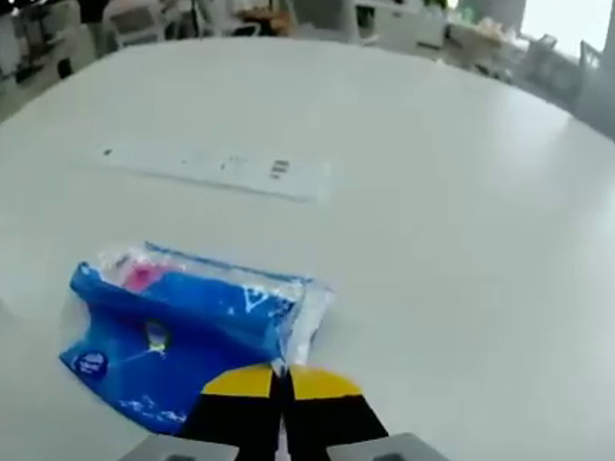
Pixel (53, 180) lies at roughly 23.7cm from the camera.
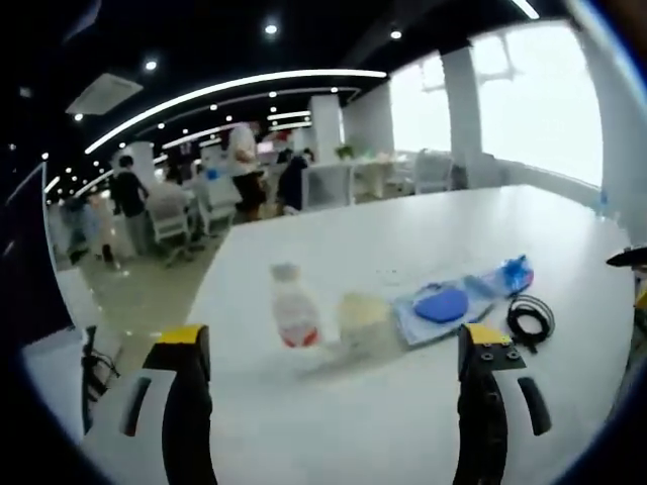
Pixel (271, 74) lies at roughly 279.7cm from the camera.
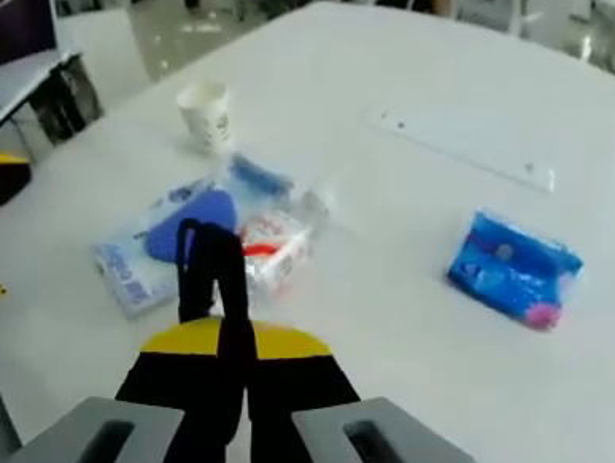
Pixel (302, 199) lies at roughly 32.4cm from the camera.
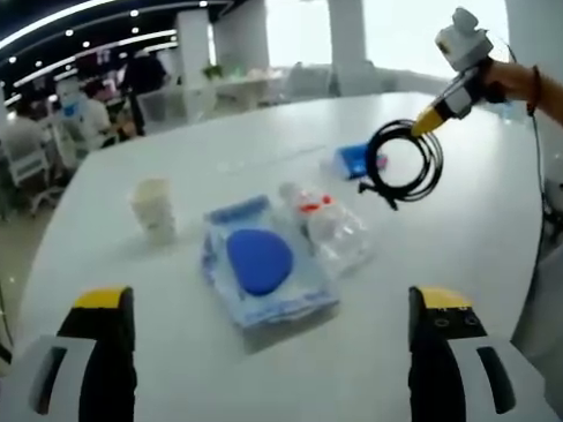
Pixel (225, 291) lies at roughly 25.2cm from the camera.
